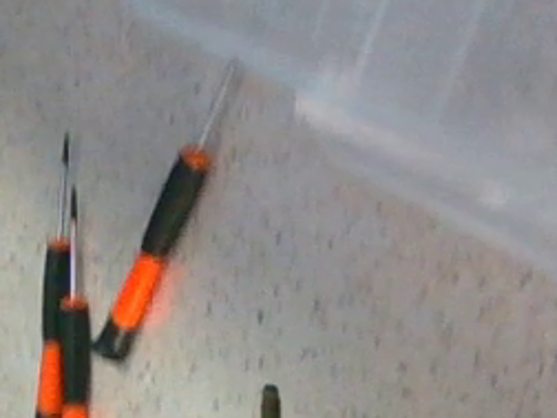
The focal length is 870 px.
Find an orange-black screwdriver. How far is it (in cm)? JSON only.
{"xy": [74, 321], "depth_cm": 37.7}
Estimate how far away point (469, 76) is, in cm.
25.5
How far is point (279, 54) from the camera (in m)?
0.315
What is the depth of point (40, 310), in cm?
41.4
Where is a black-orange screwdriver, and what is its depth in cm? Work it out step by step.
Location: (182, 189)
Endpoints: (109, 356), (235, 66)
Size in pixels = sqrt((235 - 109)^2 + (356 - 66)^2) = 316 px
True size ≈ 12.8 cm
Distance from the camera = focal length * true size / size in pixels = 870 * 12.8 / 316 = 35.2 cm
